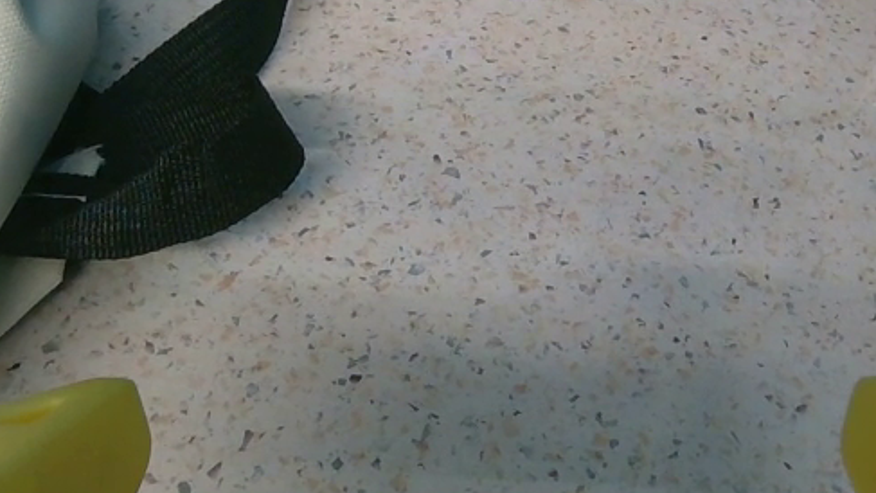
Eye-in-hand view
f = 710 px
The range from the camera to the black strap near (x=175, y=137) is 17 cm.
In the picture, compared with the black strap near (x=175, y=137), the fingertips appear lower.
